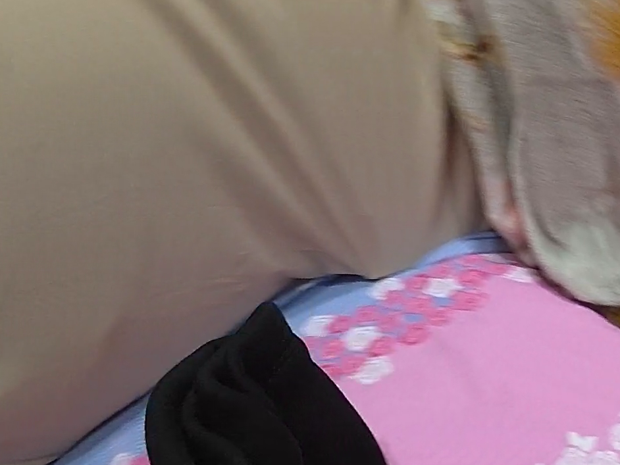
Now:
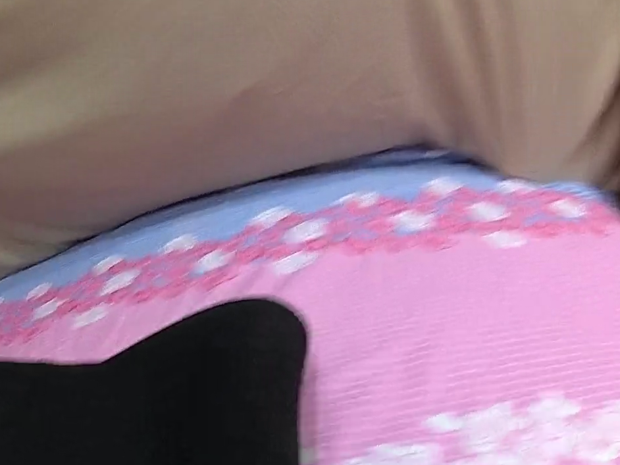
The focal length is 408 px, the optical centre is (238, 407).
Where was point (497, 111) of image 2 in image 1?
[339, 225]
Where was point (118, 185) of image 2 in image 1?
[56, 420]
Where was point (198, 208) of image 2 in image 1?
[124, 420]
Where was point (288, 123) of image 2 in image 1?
[165, 326]
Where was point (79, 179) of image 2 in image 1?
[24, 424]
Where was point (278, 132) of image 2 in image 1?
[160, 336]
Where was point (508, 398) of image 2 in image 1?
out of view
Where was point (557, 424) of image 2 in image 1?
out of view
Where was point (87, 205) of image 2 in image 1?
[40, 440]
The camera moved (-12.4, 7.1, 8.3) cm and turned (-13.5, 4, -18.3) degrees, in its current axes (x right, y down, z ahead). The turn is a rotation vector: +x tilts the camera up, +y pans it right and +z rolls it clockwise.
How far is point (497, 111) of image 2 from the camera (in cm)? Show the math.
Match in image 1: (339, 225)
Lens distortion: too large to triangulate
Depth ≈ 28.6 cm
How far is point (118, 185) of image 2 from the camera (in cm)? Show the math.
Match in image 1: (56, 420)
Lens distortion: too large to triangulate
Depth ≈ 41.1 cm
